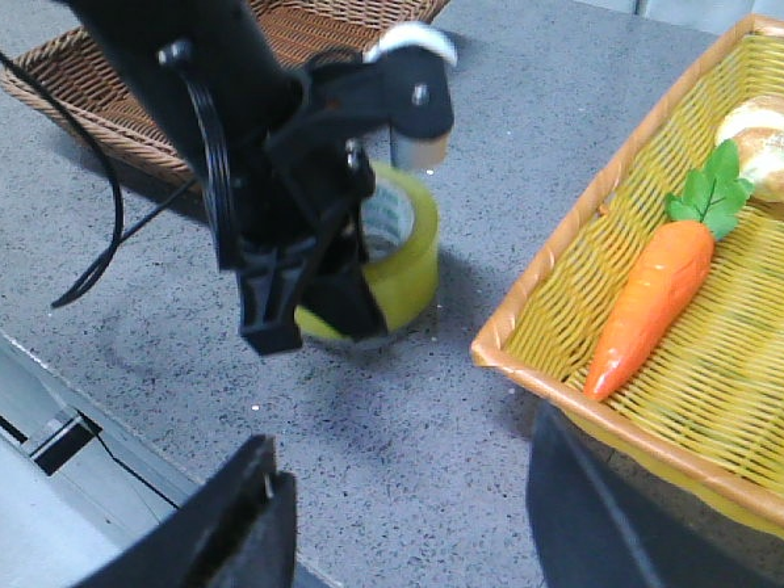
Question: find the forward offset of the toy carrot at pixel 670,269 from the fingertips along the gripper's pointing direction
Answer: 25.7 cm

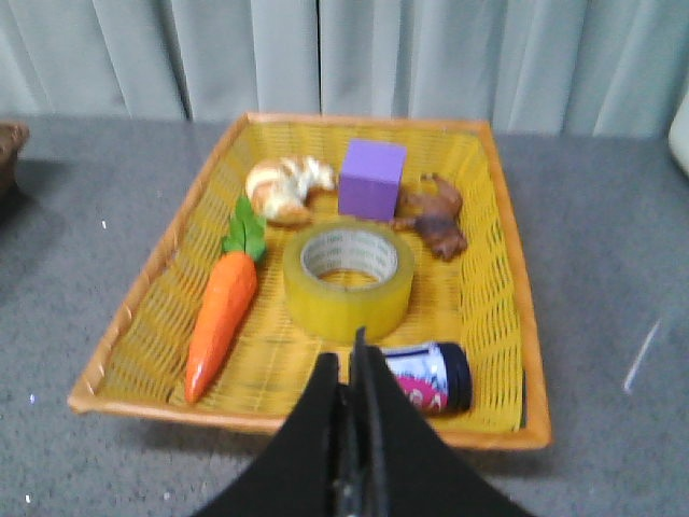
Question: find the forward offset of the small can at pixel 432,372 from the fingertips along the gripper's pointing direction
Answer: 20.4 cm

